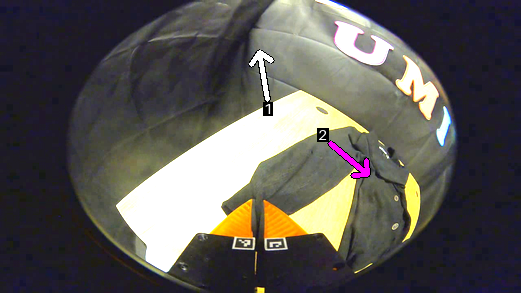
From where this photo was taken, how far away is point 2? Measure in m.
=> Around 0.220 meters.
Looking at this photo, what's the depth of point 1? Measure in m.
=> Around 0.566 meters.
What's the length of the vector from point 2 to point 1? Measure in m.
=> Around 0.846 meters.
